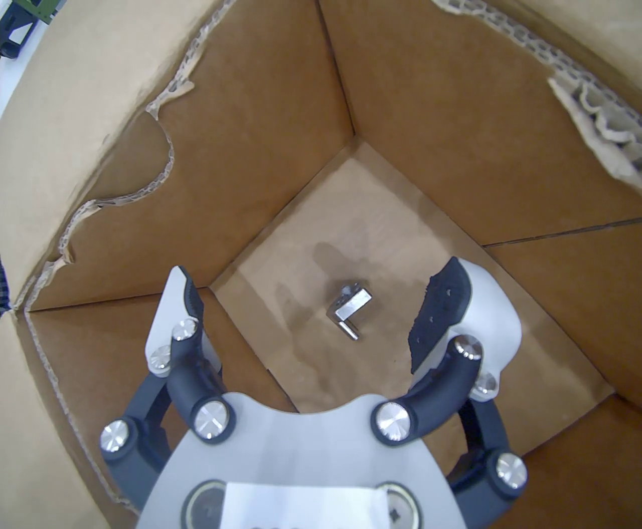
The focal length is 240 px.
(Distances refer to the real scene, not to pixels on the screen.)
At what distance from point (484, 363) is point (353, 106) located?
0.17 m

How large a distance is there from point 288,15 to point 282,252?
0.17m

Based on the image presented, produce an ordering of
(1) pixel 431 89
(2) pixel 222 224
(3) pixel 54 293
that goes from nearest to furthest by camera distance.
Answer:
(1) pixel 431 89 < (3) pixel 54 293 < (2) pixel 222 224

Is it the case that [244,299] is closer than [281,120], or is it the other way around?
[281,120]

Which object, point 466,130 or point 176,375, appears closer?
point 176,375

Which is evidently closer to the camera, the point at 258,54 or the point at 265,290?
the point at 258,54

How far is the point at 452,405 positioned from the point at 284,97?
0.15m

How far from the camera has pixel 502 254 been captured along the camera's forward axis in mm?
161

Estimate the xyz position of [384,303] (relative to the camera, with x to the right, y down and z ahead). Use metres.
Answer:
(0.061, 0.042, 0.205)

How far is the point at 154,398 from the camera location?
0.244ft

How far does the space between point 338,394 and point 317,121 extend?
229mm

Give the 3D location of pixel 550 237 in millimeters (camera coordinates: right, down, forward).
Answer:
(108, -8, 101)

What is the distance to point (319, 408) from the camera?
221 millimetres

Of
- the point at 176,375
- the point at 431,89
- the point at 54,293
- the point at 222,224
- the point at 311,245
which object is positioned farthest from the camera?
the point at 311,245

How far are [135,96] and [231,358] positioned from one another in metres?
0.20

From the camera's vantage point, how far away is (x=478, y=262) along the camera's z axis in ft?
0.60

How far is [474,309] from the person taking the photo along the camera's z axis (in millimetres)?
76

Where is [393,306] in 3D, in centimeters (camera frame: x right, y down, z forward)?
(6.8, 4.5, 20.3)

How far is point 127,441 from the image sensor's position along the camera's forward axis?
61 mm

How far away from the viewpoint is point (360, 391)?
210 mm

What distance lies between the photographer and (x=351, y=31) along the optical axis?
0.10 m

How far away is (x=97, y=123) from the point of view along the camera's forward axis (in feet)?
0.32

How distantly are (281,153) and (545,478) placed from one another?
295mm
